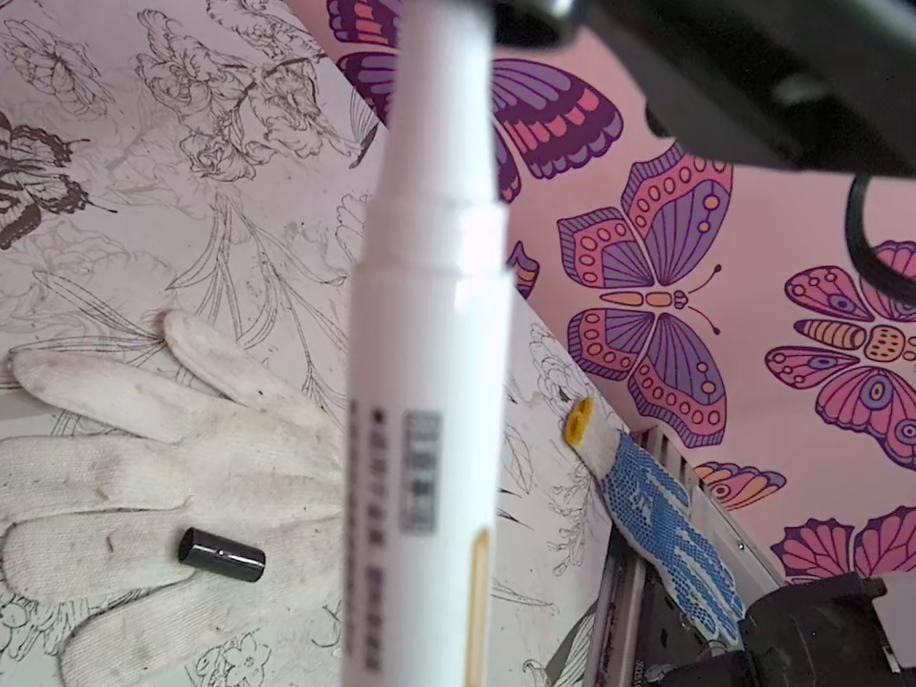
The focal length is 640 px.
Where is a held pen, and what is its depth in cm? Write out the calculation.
Pixel: (430, 503)
Endpoints: (348, 468), (498, 472)
Size in the image = √((498 − 348)² + (472 − 468)²) = 150 px
Actual size ≈ 1.1 cm
Depth = focal length × actual size / size in the image = 640 × 1.1 / 150 = 4.7 cm
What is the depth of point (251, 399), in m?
0.328
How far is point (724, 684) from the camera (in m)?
0.374
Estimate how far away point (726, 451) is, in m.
0.660
